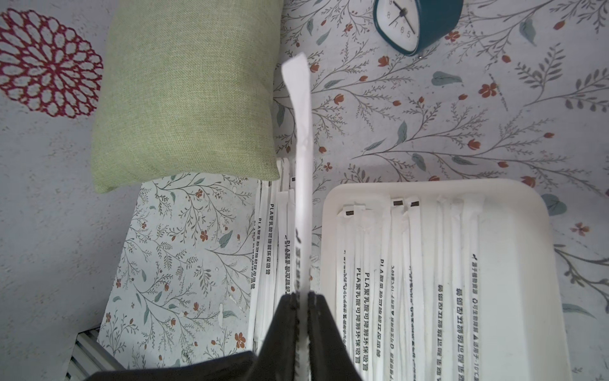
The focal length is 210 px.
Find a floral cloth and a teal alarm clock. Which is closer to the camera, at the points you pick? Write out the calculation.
Floral cloth: pixel (493, 106), depth: about 23.4 cm
Teal alarm clock: pixel (411, 23), depth: about 26.1 cm
Comparison: 23.4 < 26.1
Closer: floral cloth
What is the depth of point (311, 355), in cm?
7.2
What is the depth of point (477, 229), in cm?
21.5
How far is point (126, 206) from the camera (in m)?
0.529
